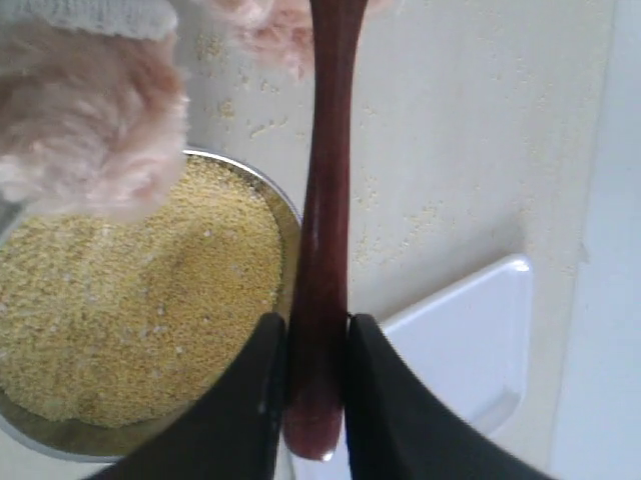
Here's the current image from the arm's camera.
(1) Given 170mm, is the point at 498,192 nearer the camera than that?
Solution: No
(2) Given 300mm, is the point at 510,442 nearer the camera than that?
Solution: No
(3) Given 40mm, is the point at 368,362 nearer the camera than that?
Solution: No
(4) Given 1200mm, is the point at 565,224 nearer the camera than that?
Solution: Yes
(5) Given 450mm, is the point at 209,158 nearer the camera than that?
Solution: Yes
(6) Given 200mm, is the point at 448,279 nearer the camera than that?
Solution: No
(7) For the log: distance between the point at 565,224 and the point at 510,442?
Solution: 249mm
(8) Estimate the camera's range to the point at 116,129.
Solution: 111mm
